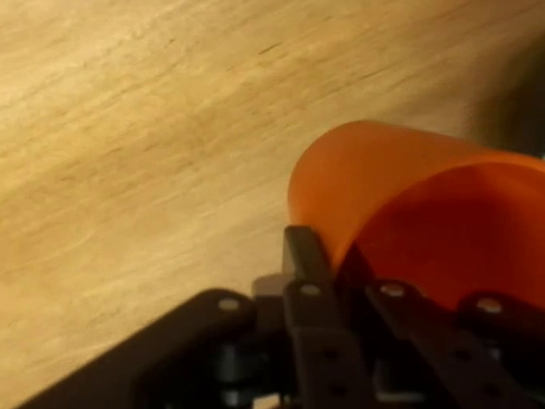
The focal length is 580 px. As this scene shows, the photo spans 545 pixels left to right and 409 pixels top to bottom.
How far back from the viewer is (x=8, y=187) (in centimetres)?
30.2

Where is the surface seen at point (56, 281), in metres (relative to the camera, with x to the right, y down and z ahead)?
(-0.127, 0.045, 0.330)

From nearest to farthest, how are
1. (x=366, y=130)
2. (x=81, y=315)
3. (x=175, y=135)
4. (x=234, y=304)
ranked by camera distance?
(x=234, y=304) → (x=366, y=130) → (x=175, y=135) → (x=81, y=315)

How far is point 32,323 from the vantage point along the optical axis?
33.9 centimetres

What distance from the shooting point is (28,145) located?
0.29 meters

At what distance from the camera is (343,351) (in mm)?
100

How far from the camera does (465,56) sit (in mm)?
305

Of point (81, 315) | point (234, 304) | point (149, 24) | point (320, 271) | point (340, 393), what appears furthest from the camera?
point (81, 315)

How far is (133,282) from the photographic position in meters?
0.34

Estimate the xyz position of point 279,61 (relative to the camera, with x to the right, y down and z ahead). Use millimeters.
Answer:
(3, -72, 292)

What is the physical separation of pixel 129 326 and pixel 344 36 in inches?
8.17

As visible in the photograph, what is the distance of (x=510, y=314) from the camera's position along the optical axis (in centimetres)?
12.2

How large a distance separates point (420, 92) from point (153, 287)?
18.4 cm

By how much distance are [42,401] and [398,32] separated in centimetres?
25.6

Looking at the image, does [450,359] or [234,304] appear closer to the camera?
[450,359]

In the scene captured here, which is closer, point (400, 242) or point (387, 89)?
point (400, 242)

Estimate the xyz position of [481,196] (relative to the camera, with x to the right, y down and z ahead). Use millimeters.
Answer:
(65, -3, 191)

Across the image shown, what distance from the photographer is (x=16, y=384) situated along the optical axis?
356mm

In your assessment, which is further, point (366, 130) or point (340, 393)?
point (366, 130)

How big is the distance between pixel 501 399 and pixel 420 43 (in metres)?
0.24

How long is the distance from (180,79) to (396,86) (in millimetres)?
111

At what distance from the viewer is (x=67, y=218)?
0.31 metres

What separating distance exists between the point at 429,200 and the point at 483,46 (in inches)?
5.29
